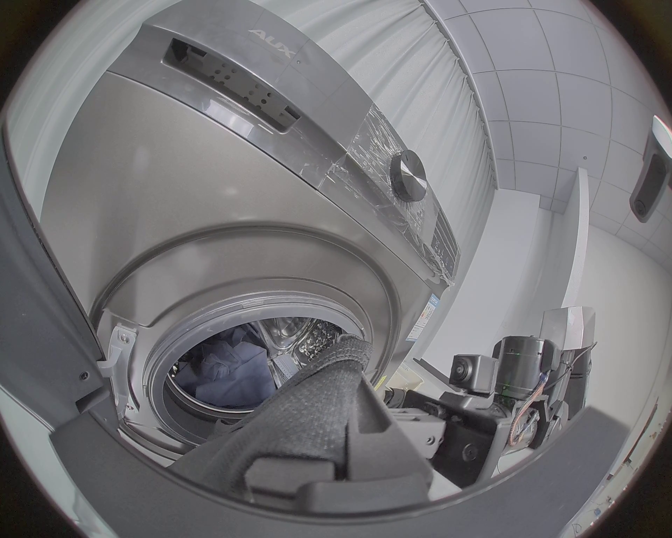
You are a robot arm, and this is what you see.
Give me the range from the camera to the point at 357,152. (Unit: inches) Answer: about 5.6 inches
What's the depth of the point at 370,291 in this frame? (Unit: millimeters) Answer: about 241 millimeters
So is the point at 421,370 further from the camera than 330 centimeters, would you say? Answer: no
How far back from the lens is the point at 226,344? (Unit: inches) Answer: about 17.6 inches
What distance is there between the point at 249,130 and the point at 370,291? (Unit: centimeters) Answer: about 21.8 centimeters
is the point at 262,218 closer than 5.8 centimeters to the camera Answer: no
